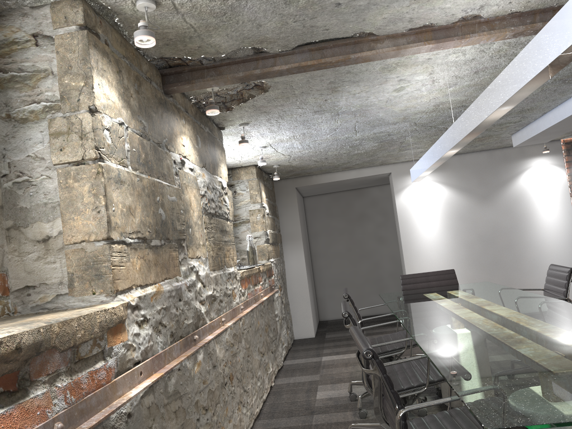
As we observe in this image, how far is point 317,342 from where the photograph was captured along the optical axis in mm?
6164

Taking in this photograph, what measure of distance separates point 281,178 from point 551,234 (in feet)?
11.6

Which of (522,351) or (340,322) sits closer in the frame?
(522,351)

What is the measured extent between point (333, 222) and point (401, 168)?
1.77 metres

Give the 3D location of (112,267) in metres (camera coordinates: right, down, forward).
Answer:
(-0.59, 0.18, 1.68)

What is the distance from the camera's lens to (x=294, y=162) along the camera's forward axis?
5546mm

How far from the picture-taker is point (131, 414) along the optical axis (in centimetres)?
165

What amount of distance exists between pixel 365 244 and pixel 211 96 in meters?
5.31

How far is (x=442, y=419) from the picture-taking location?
76.8 inches

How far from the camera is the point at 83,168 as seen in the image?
169 centimetres

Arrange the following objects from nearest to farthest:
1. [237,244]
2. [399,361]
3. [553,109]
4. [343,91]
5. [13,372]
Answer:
[13,372] < [399,361] < [343,91] < [553,109] < [237,244]

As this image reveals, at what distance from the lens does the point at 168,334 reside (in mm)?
2085

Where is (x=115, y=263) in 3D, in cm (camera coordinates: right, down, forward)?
(-58, 17, 170)

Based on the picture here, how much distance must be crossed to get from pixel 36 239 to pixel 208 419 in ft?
4.21

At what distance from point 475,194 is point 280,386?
3.72 m

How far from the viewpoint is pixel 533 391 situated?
1353 mm

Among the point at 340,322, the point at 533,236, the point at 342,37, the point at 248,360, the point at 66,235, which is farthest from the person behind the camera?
the point at 340,322

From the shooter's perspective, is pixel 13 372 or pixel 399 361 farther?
pixel 399 361

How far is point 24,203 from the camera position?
67.4 inches

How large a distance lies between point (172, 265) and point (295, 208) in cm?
448

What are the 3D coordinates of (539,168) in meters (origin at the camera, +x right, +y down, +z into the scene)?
(3.26, -0.59, 6.38)

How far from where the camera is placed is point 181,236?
95.6 inches

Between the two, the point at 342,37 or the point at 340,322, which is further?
the point at 340,322
